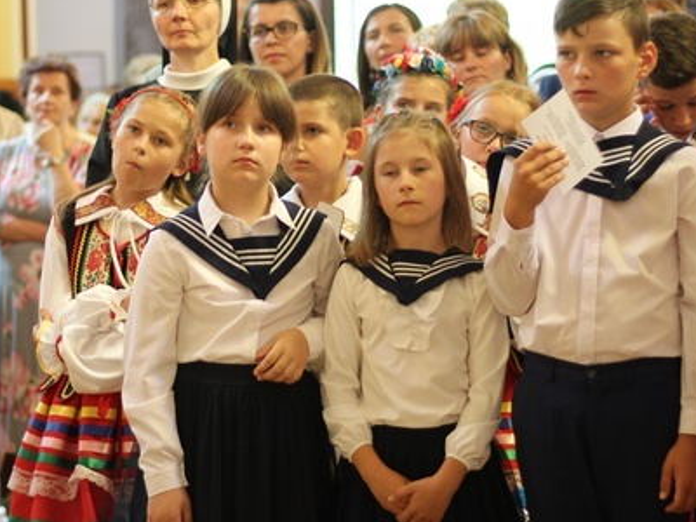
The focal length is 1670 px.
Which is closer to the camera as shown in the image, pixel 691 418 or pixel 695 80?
pixel 691 418

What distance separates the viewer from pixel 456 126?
3.81 meters

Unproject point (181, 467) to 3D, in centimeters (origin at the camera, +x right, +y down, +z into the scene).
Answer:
(-28, 35, 282)

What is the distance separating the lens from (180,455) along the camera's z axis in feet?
9.23

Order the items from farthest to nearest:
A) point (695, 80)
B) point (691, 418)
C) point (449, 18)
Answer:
point (449, 18) > point (695, 80) > point (691, 418)

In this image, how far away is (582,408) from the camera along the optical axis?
263cm

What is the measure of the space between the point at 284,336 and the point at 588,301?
0.53m

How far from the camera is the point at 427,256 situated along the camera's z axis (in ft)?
9.50

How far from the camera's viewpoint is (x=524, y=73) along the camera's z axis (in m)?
4.49

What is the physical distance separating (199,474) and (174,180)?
801 millimetres

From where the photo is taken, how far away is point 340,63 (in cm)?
1377

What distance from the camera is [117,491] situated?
128 inches

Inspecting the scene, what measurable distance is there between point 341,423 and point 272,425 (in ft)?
0.41

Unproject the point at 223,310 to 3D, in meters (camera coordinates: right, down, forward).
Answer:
(-0.21, 0.09, 2.86)

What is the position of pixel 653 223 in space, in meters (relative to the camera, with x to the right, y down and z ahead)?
(0.48, -0.06, 2.66)

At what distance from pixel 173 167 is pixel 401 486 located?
37.3 inches

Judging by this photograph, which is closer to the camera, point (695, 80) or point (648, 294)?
point (648, 294)

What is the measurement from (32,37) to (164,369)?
7417 mm

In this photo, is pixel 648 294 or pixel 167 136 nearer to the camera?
pixel 648 294

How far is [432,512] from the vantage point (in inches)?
108

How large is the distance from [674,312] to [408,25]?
2.32 metres

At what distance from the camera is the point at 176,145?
3.34m

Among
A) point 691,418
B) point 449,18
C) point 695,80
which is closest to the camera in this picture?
point 691,418
